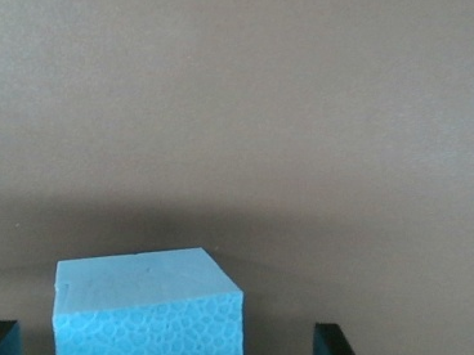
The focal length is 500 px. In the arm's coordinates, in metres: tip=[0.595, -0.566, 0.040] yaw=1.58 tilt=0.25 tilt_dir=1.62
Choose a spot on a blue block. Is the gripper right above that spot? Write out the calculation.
Blue block: at (147, 344)
Where the gripper would land: (168, 332)
Error right in the image ≈ -0.009 m
Error up in the image ≈ 0.008 m (measured in the arm's xy plane; from this camera angle, the point appears below the landing spot)
Image right, in the arm's axes = (cos(yaw), sin(yaw)) = (cos(1.58), sin(1.58)) = (-0.009, 1.000)
Image up, in the arm's axes = (-sin(yaw), cos(yaw)) = (-1.000, -0.009)
Move = error right · image right + error up · image up = -0.009 · (-0.009, 1.000) + 0.008 · (-1.000, -0.009) = (-0.008, -0.009) m
Goal = tip + move = (0.595, -0.566) + (-0.008, -0.009) = (0.587, -0.575) m
Length of the move = √((-0.008)² + (-0.009)²) = 0.012 m
Lined up (within 0.02 m)? 0.012 < 0.02, so yes
